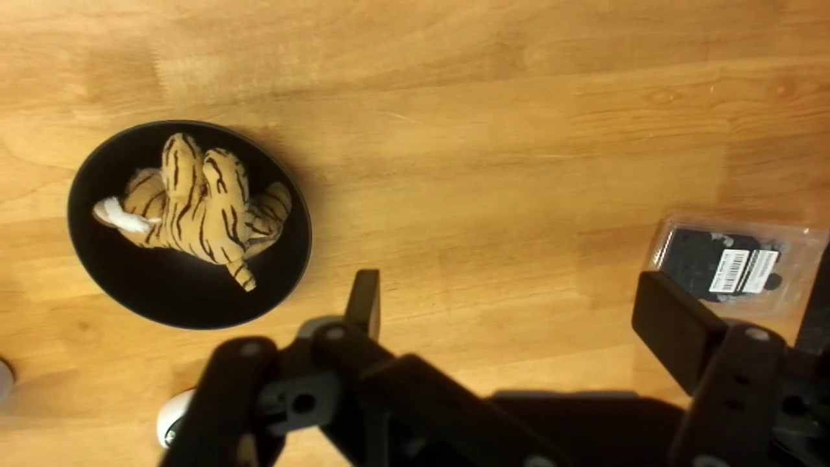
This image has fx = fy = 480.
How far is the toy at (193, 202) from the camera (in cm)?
35.8
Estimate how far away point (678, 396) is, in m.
0.59
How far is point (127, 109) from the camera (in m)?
0.38
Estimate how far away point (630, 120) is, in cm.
43.6
